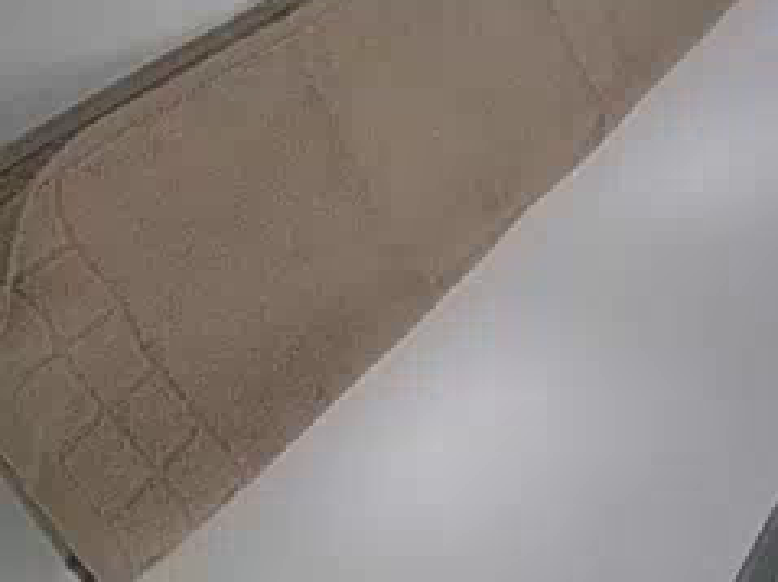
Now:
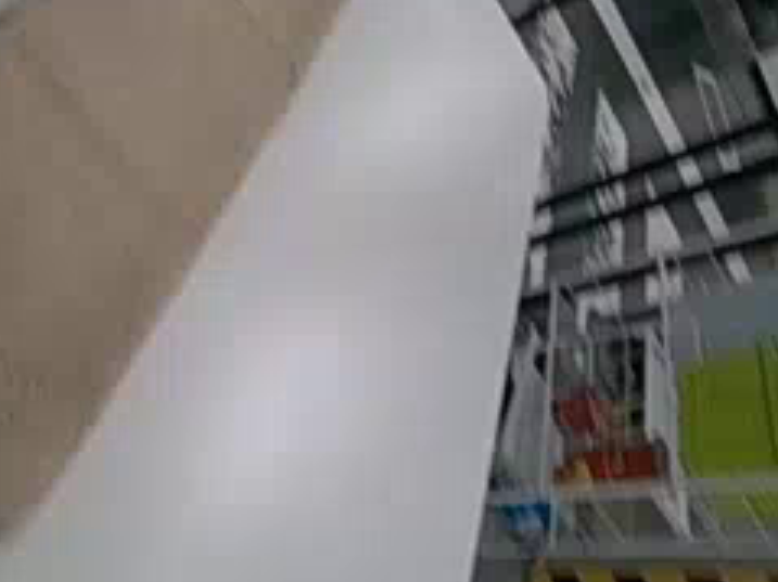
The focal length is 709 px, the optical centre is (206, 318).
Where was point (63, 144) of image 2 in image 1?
[305, 167]
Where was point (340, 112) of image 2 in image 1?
[647, 180]
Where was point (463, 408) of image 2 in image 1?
[692, 572]
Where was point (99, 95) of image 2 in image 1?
[362, 117]
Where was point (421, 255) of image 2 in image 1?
[697, 374]
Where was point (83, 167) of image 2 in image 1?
[319, 197]
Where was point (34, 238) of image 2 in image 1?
[242, 269]
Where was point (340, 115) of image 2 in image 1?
[646, 184]
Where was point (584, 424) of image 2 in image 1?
out of view
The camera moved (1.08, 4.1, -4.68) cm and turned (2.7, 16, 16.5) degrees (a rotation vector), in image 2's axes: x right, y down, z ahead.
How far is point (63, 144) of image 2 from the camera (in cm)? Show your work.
In image 1: (305, 167)
Lens distortion: small
Without the rotation = (305, 167) rotated by (-2.7, -16, -16.5) degrees = (66, 207)
Shift in y = 207 - 144 = 63 px
Pixels from centre = 207 - 318 = -111 px
Depth = (focal length · move down - pixels from centre · move ahead) / shift = (709 · 4.1 - (-111) · (-4.68)) / 63 = (2906.9 - 519.48) / 63 = 2387.42 / 63 = 37.9 cm
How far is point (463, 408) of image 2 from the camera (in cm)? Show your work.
In image 1: (692, 572)
Lens distortion: small
Without the rotation = (692, 572) rotated by (-2.7, -16, -16.5) degrees = (495, 467)
Shift in y = 467 - 408 = 59 px
Pixels from centre = 467 - 318 = 149 px
Depth = (focal length · move down - pixels from centre · move ahead) / shift = (709 · 4.1 - 149 · (-4.68)) / 59 = (2906.9 - (-697.32)) / 59 = 3604.22 / 59 = 61.1 cm
